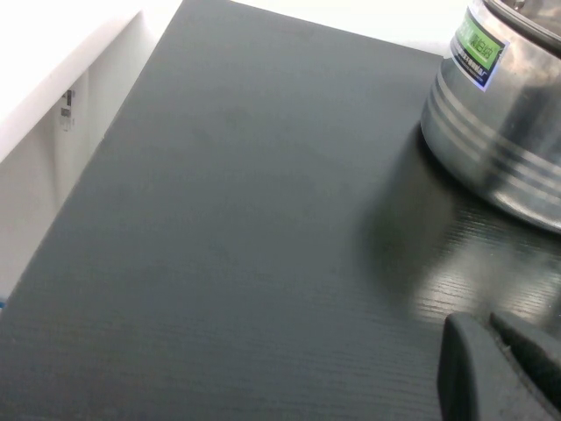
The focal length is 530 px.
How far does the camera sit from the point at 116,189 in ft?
1.020

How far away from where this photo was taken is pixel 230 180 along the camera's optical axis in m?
0.340

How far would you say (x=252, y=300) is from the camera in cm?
27.0

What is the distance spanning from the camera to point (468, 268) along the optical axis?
0.328m

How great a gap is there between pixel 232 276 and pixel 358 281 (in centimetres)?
7.2

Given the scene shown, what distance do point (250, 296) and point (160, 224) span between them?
68mm

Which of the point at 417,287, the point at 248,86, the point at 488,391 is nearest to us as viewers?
the point at 488,391

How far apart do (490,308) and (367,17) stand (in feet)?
1.288

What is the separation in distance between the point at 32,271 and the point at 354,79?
345 millimetres

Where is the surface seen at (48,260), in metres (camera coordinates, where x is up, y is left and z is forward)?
(-0.021, 0.112, 0.261)

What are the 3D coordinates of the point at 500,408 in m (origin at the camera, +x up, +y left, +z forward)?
(-0.027, -0.031, 0.075)

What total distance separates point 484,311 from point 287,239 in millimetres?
119

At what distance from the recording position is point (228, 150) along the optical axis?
0.365 m

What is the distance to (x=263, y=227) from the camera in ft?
1.027

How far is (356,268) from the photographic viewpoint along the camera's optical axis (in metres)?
0.304

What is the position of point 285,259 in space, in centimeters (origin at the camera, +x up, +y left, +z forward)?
(-2.3, -0.5, 29.8)

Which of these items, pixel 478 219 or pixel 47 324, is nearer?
pixel 47 324

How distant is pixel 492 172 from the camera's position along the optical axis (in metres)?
0.375

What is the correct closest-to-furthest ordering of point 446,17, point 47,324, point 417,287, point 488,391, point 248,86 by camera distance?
1. point 488,391
2. point 47,324
3. point 417,287
4. point 248,86
5. point 446,17

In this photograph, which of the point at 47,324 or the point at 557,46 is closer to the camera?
the point at 47,324

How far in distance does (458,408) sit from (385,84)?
44.6 centimetres

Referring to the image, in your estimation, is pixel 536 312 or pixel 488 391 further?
pixel 536 312

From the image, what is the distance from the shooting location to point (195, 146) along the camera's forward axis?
36.0cm
